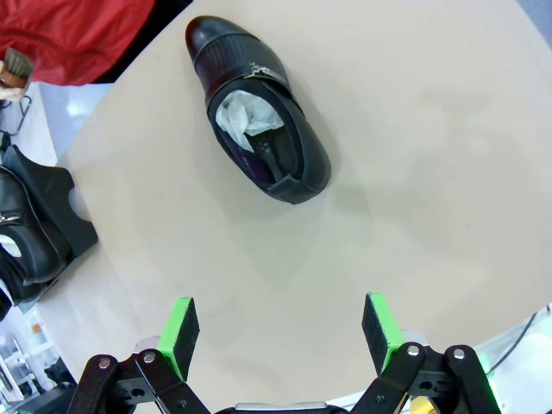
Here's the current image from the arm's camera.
### How far apart, point to point, are the spot at pixel (276, 290) and the spot at pixel (284, 144) (centimetres)? A rough figure will do.
Estimated: 19 cm.

### Check whether the distance from the camera to the spot at pixel (318, 294) exceeds 19 cm. (yes/no)
Yes.

### Range to the spot at pixel (177, 152) (centimetres)? A rough figure will do.
Its depth is about 42 cm.

### What depth would a depth sensor at the camera report for the spot at pixel (498, 216) (centimetres)? A rough figure will do.
Its depth is about 29 cm.

### Tell me how far it is between the spot at pixel (527, 353) and the spot at pixel (177, 152). (in centimetres) A rough figure will do.
Around 64 cm, point to point.

### Under 70 cm from the camera, the spot at pixel (348, 30)? (yes/no)
Yes.

### Check whether the distance from the camera to the spot at pixel (527, 353) is below 30 cm. (yes/no)
No.

### Give the depth of the spot at pixel (276, 290) relative to the camera. (in centimetres) A rough figure will do.
Its depth is about 40 cm.

